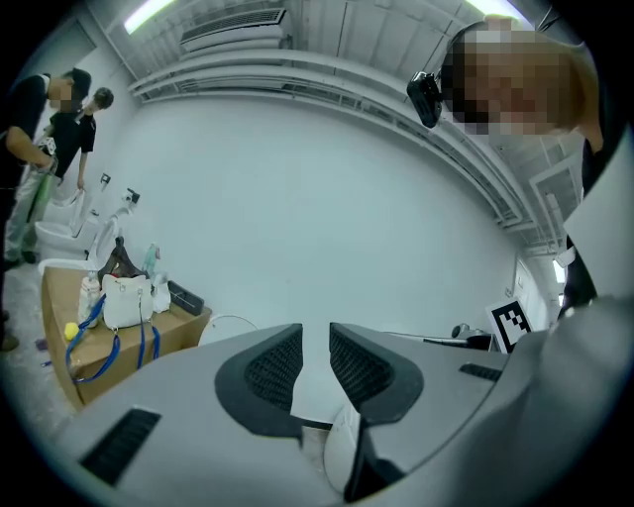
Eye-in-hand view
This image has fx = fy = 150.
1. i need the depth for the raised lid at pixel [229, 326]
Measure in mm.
651mm
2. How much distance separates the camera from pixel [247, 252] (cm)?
94.0cm
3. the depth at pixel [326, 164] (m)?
1.081m
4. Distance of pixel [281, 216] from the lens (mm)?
991mm
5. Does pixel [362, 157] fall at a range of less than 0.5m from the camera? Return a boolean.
false
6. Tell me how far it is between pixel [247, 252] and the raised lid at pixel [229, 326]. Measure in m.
0.474m
